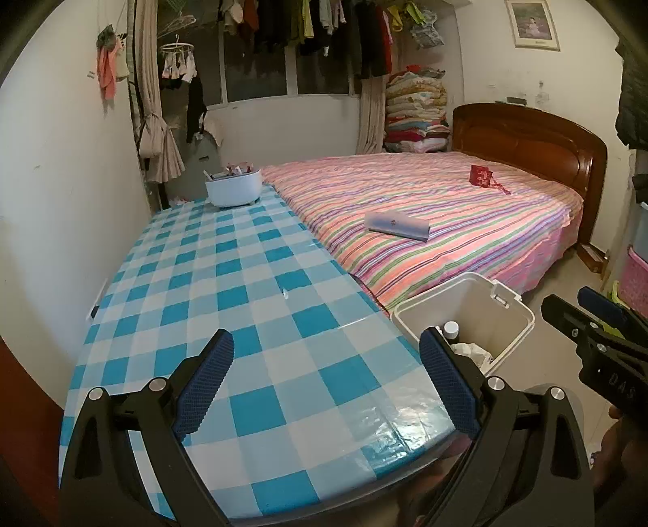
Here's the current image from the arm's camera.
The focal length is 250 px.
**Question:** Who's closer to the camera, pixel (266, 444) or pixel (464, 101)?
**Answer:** pixel (266, 444)

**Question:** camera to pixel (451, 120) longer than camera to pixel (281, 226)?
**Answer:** yes

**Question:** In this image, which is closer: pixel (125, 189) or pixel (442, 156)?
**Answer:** pixel (125, 189)

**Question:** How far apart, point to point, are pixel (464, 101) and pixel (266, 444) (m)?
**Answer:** 3.08

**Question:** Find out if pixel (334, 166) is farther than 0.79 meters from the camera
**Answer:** yes

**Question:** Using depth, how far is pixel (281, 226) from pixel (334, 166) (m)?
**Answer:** 0.82

